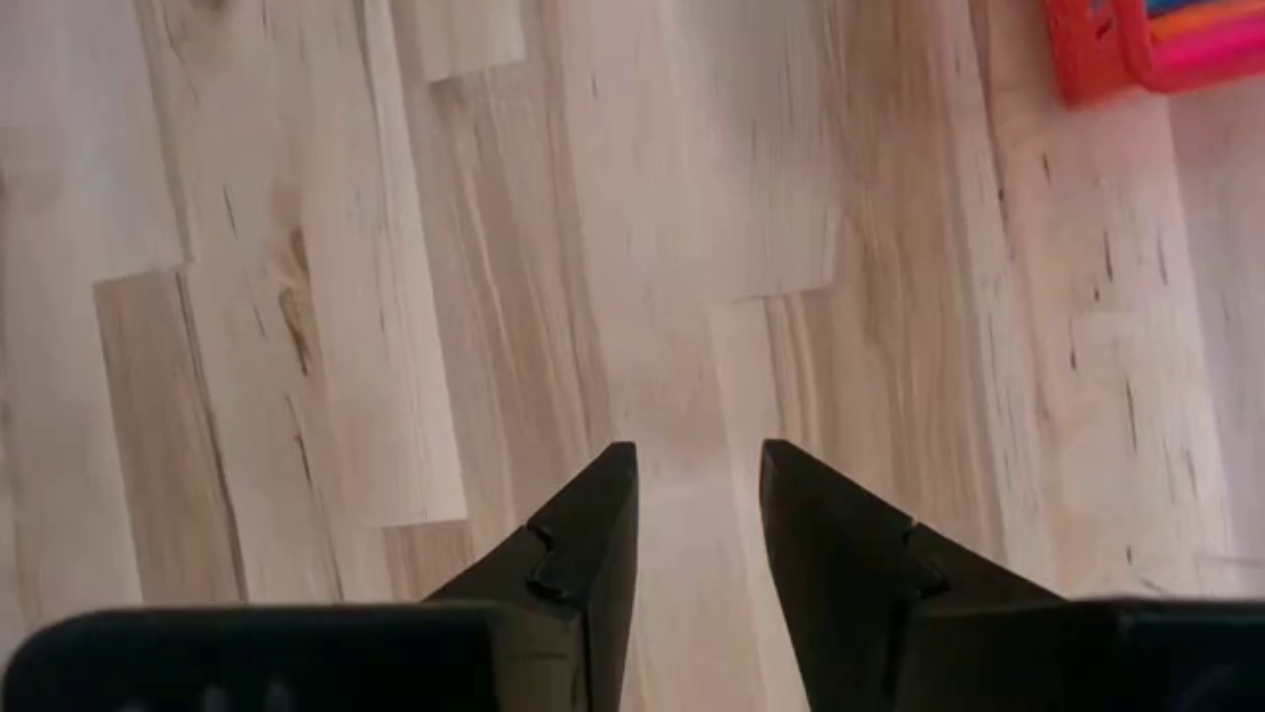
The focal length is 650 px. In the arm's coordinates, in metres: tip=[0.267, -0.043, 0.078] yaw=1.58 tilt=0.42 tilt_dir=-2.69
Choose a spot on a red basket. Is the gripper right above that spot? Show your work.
Red basket: pixel (1088, 66)
Spot straight below the gripper: (736, 425)
Gap right in the picture ≈ 0.090 m
Gap up in the picture ≈ 0.095 m
Picture right, in the arm's axes = (cos(yaw), sin(yaw)) = (cos(1.58), sin(1.58)) = (-0.009, 1.000)
Picture up, in the arm's axes = (-sin(yaw), cos(yaw)) = (-1.000, -0.009)
Move = gap right × picture right + gap up × picture up = 0.090 × (-0.009, 1.000) + 0.095 × (-1.000, -0.009) = (-0.096, 0.089) m
New position = tip + move = (0.267, -0.043) + (-0.096, 0.089) = (0.171, 0.046) m
Distance to move = √((-0.096)² + 0.089²) = 0.131 m
Lined up (within 0.02 m)? 0.131 ≥ 0.02, so no
